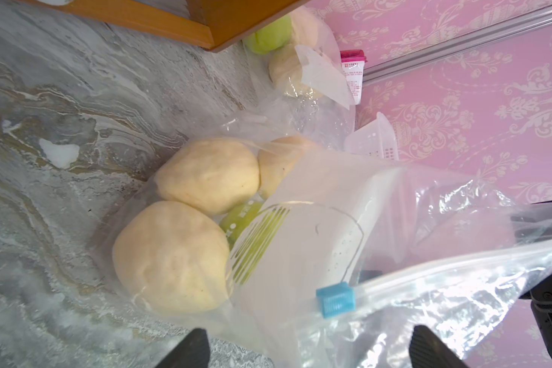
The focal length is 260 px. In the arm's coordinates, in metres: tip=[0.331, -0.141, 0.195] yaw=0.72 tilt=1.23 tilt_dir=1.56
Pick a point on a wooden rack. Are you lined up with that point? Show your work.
Wooden rack: pixel (236, 2)
Spot straight below the gripper: (81, 312)
Offset right in the image: about 0.040 m
Offset up in the image: about 0.273 m
Image right, in the arm's axes = (cos(yaw), sin(yaw)) = (cos(0.72), sin(0.72)) = (0.752, 0.659)
Image up, in the arm's axes = (-sin(yaw), cos(yaw)) = (-0.659, 0.752)
Move = offset right * image right + offset up * image up = 0.040 * (0.752, 0.659) + 0.273 * (-0.659, 0.752) = (-0.150, 0.232) m
New position = tip + move = (0.331, -0.141) + (-0.150, 0.232) = (0.181, 0.091) m
Distance to move = sqrt((-0.150)^2 + 0.232^2) = 0.276 m
Lined up (within 0.02 m)? 0.276 >= 0.02, so no
